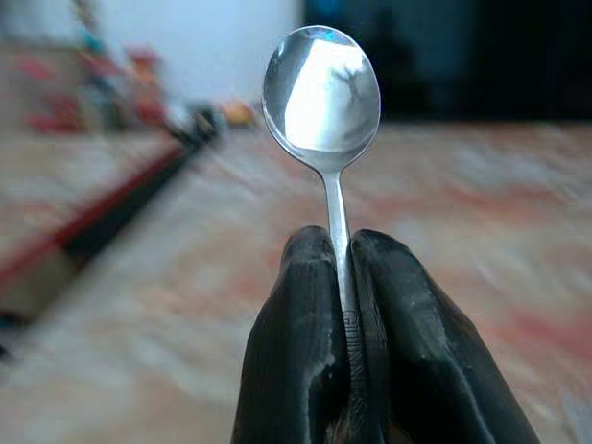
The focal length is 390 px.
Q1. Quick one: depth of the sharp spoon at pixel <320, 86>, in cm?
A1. roughly 12.9 cm

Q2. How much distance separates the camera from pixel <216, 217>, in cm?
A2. roughly 44.5 cm

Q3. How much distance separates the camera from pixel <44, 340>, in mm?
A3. roughly 272 mm

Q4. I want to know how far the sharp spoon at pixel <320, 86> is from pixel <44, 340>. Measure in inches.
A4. roughly 10.5 in

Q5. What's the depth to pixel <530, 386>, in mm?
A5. roughly 224 mm

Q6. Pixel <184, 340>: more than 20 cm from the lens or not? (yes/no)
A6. yes

